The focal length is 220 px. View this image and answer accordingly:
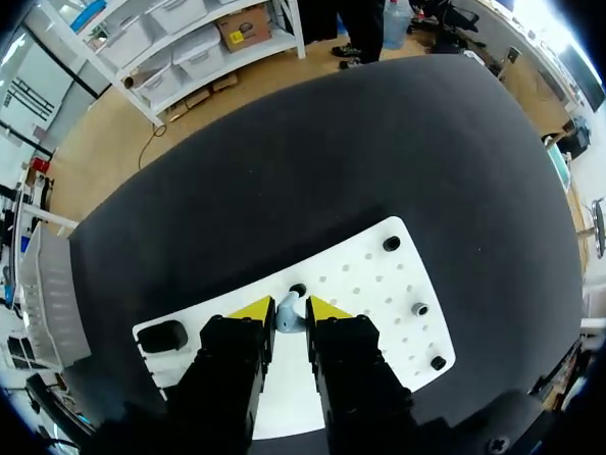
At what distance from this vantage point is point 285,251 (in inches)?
6.85

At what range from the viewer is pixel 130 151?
1171 mm

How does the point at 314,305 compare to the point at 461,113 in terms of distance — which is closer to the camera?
the point at 314,305

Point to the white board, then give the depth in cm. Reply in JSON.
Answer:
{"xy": [372, 290], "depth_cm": 15.4}

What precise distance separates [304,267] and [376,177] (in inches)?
3.86

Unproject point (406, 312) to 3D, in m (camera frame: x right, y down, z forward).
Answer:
(0.082, 0.068, 0.147)

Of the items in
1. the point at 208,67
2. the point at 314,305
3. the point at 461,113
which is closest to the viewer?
the point at 314,305

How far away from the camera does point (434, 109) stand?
184 millimetres

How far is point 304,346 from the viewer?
0.497 ft

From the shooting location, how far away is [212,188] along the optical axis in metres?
0.193

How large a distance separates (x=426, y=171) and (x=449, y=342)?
0.157 metres

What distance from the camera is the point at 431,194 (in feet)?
0.549

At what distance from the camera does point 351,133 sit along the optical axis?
187 millimetres

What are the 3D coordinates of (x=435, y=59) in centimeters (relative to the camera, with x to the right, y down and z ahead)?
(20.2, -24.9, 20.2)

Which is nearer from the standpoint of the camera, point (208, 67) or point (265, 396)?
point (265, 396)

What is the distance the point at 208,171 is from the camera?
198 millimetres

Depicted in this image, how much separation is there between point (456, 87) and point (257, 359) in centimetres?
34.8

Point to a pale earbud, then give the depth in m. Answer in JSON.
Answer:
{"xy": [286, 317], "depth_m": 0.096}

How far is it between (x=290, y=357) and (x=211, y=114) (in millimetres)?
1389
